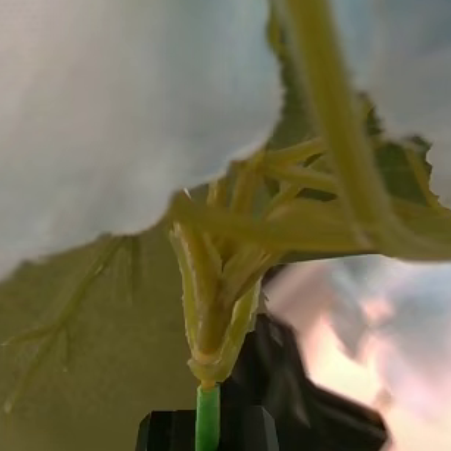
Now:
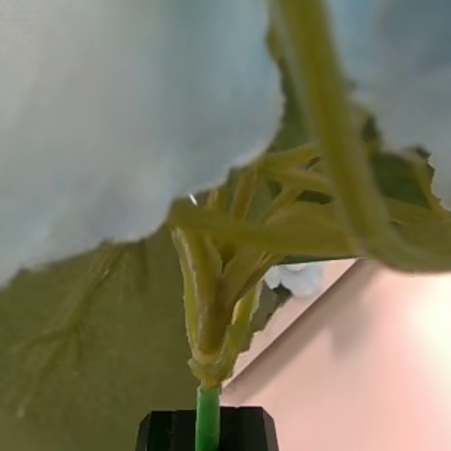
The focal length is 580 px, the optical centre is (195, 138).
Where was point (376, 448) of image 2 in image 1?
out of view
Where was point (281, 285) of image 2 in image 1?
hidden
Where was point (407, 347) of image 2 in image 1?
[359, 366]
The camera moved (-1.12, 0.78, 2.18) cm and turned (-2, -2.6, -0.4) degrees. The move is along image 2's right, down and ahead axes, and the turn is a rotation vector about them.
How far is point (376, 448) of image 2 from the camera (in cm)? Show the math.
Same point in image 1: out of view, so can't triangulate
Depth by eye ≈ 41.8 cm
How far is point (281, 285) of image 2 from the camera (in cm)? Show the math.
Same point in image 1: hidden, so can't triangulate
Depth by eye ≈ 55.7 cm
